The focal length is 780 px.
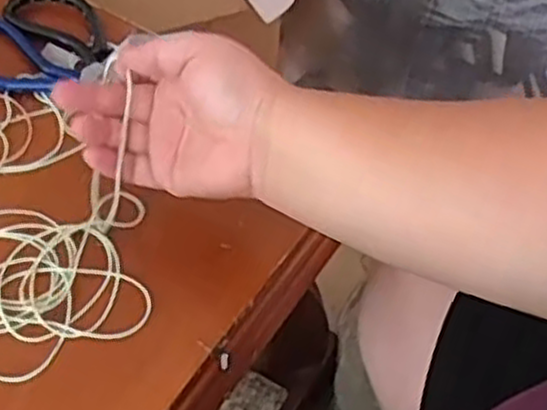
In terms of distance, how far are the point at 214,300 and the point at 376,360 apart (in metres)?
0.143

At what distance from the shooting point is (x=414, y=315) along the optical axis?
1.735 ft

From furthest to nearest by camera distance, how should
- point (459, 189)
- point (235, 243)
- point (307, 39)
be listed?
point (307, 39), point (235, 243), point (459, 189)

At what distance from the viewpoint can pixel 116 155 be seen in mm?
464

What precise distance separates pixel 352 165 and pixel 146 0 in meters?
0.491

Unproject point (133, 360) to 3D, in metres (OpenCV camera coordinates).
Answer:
(-0.085, 0.094, 0.464)

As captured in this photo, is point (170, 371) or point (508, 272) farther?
point (170, 371)

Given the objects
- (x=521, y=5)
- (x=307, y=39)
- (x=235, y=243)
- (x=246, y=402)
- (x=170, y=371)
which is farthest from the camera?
(x=307, y=39)

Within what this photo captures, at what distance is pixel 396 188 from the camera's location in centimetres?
38.4

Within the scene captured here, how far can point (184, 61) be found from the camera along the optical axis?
437 millimetres

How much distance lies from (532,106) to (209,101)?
16.4 centimetres

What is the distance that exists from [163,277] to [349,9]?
0.583m

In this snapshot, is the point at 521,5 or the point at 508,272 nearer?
the point at 508,272

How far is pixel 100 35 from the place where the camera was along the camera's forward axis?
61.6 cm

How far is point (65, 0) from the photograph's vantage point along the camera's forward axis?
646 mm

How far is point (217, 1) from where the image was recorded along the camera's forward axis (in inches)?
33.08

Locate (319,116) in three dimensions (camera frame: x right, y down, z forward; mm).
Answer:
(23, -45, 408)

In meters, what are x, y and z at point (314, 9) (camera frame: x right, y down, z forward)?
(0.052, -0.252, 1.027)

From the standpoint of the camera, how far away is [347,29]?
988 millimetres

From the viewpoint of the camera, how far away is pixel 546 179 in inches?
14.02

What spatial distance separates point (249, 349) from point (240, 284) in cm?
4.2

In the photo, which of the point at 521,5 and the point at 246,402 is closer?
the point at 246,402

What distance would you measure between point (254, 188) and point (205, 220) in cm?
10.3
